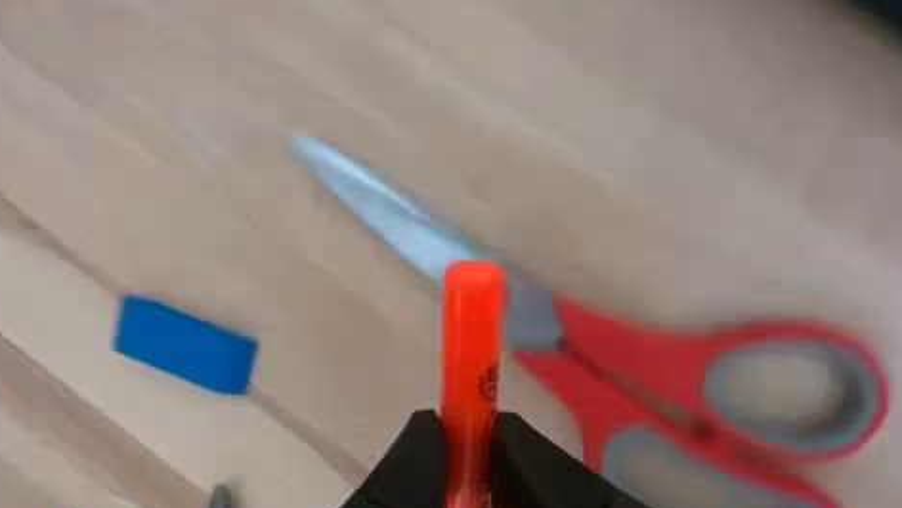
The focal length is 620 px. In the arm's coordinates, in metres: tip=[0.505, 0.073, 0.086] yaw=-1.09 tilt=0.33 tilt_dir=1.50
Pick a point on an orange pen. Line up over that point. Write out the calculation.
Orange pen: pixel (472, 300)
Spot straight below the gripper: (514, 344)
Offset right in the image ≈ 0.003 m
Offset up in the image ≈ 0.025 m
Image right, in the arm's axes = (cos(yaw), sin(yaw)) = (cos(-1.09), sin(-1.09)) = (0.462, -0.887)
Image up, in the arm's axes = (-sin(yaw), cos(yaw)) = (0.887, 0.462)
Move = offset right × image right + offset up × image up = 0.003 × (0.462, -0.887) + 0.025 × (0.887, 0.462) = (0.024, 0.009) m
Target = tip + move = (0.505, 0.073) + (0.024, 0.009) = (0.529, 0.082) m
Length of the move = √(0.024² + 0.009²) = 0.026 m
Lined up before moving (within 0.02 m)? 0.026 ≥ 0.02, so no
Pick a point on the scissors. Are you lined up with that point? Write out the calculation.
Scissors: pixel (635, 375)
Spot straight below the gripper: (514, 344)
Offset right in the image ≈ 0.035 m
Offset up in the image ≈ -0.007 m
Image right, in the arm's axes = (cos(yaw), sin(yaw)) = (cos(-1.09), sin(-1.09)) = (0.462, -0.887)
Image up, in the arm's axes = (-sin(yaw), cos(yaw)) = (0.887, 0.462)
Move = offset right × image right + offset up × image up = 0.035 × (0.462, -0.887) + (-0.007) × (0.887, 0.462) = (0.010, -0.034) m
Target = tip + move = (0.505, 0.073) + (0.010, -0.034) = (0.515, 0.039) m
Length of the move = √(0.010² + (-0.034)²) = 0.035 m
Lined up (within 0.02 m)? 0.035 ≥ 0.02, so no
